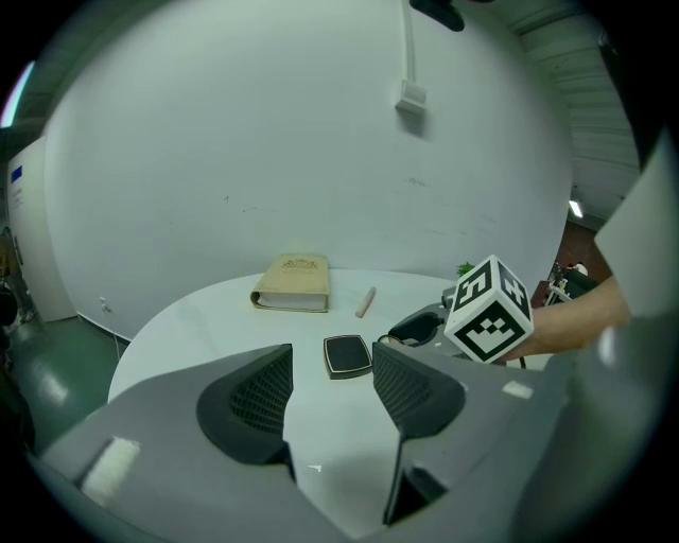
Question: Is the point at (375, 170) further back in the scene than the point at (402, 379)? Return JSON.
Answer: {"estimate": true}

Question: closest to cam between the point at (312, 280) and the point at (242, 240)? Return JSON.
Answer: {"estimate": "point at (312, 280)"}

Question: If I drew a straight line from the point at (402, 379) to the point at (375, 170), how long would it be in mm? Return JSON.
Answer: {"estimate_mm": 504}

